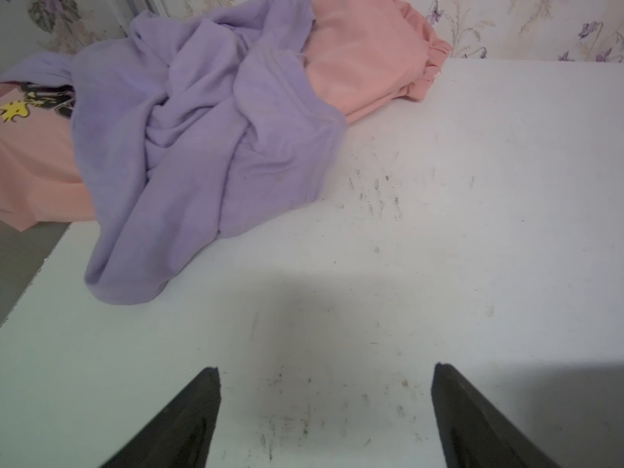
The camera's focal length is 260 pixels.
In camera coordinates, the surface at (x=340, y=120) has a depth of twenty-one centimetres.
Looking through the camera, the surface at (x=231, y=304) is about twenty centimetres away.
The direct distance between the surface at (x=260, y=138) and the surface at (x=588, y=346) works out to twenty-seven centimetres.
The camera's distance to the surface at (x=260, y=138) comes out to twenty centimetres.
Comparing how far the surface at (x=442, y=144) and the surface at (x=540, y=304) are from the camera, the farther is the surface at (x=442, y=144).
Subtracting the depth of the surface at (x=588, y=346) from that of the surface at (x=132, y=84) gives seven centimetres.
